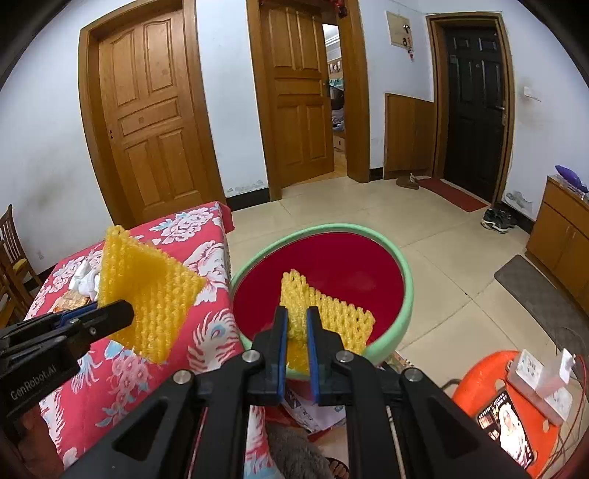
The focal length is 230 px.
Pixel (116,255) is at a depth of 11.2 cm.
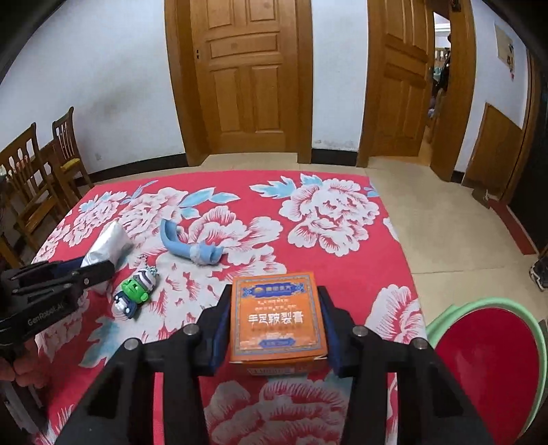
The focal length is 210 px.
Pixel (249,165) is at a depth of 148.0 cm.
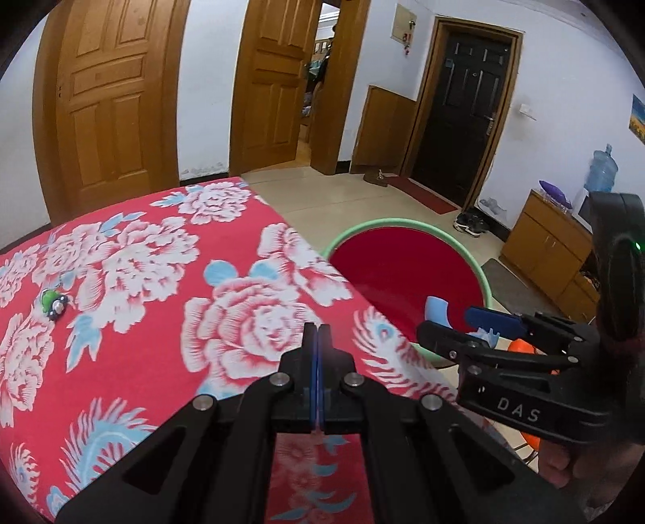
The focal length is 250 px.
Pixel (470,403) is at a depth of 8.1 cm.
